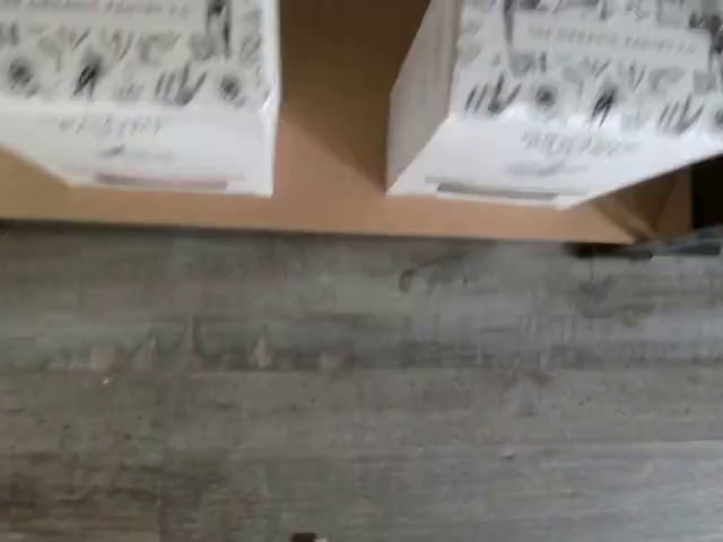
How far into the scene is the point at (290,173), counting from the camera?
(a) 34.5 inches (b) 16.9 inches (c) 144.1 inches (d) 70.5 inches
b
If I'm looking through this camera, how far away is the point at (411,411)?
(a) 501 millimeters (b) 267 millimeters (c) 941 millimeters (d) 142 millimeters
a
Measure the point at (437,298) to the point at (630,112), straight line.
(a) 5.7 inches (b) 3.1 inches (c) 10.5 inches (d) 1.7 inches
c
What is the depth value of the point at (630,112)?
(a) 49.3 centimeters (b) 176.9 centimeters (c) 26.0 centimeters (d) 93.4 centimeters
c
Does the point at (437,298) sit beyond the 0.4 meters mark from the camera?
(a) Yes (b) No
a
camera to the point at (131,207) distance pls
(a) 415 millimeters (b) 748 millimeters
a
